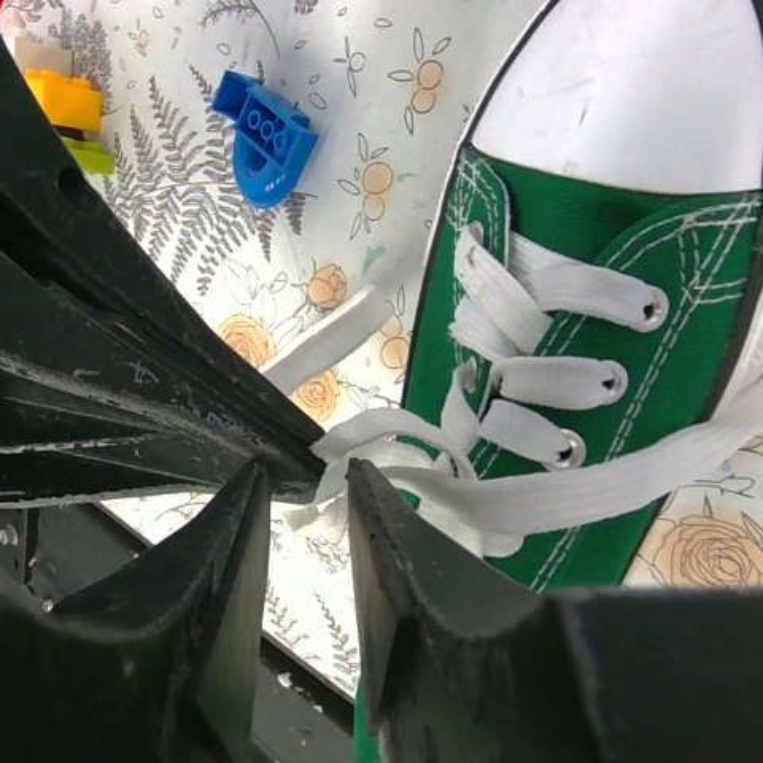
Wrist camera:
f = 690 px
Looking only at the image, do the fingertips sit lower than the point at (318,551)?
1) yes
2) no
2)
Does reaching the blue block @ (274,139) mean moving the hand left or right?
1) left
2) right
1)
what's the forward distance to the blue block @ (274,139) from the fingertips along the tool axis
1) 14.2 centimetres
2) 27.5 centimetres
1)
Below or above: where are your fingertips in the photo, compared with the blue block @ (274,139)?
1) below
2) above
1)
